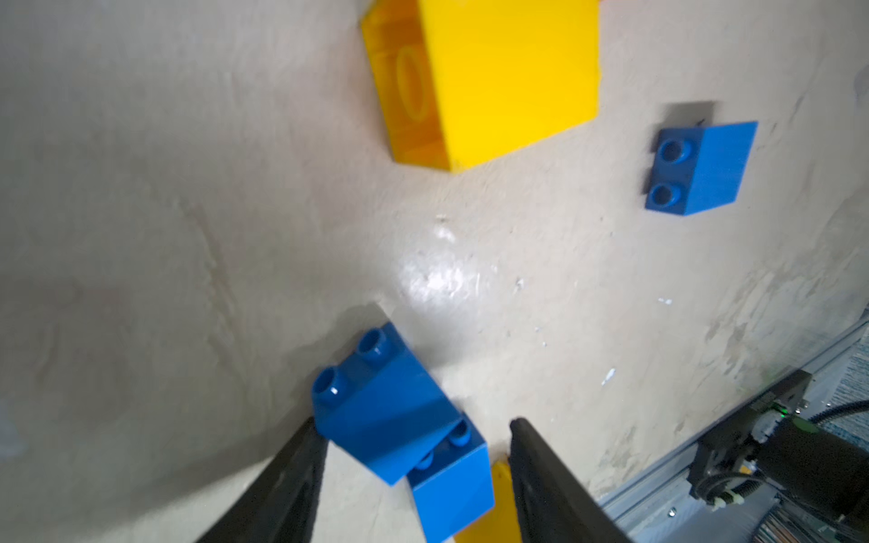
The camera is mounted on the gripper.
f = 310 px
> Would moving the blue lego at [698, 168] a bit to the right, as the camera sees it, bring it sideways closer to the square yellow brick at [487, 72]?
no
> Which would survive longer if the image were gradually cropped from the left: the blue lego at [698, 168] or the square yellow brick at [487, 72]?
the blue lego
